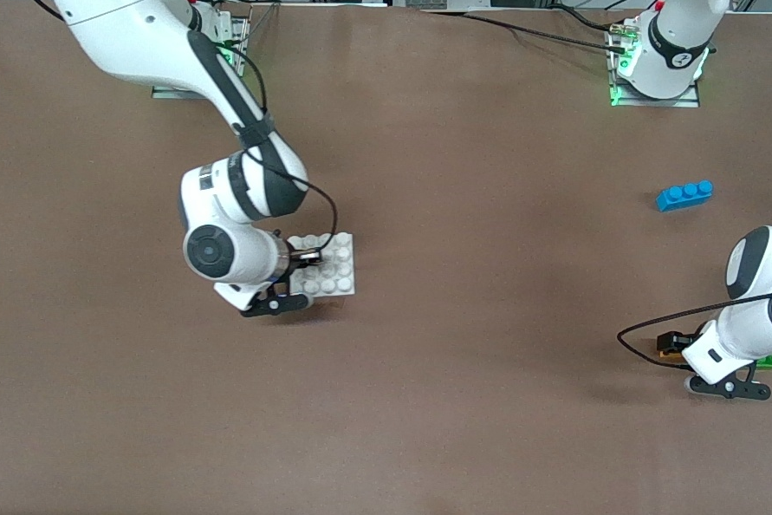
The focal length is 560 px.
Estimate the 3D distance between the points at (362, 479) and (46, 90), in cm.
111.2
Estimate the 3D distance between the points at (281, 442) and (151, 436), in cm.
23.8
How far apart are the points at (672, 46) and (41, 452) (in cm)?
142.5
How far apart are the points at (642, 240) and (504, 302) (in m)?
0.313
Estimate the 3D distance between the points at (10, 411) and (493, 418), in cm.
89.0
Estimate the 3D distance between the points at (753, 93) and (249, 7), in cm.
117.8
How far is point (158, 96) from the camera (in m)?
1.273
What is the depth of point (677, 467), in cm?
100.5
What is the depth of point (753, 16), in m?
1.339
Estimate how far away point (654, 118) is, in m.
1.244
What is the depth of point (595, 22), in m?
1.295
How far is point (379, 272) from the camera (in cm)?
113.2
